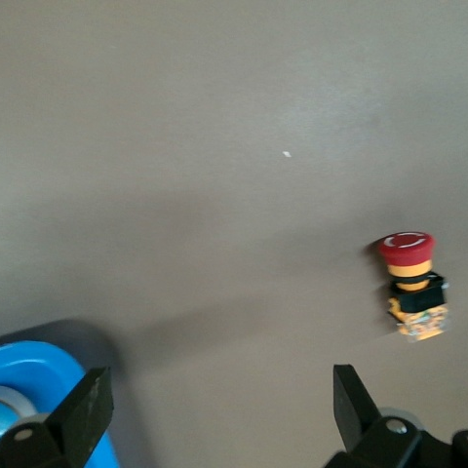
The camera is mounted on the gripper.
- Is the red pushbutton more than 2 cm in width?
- Yes.
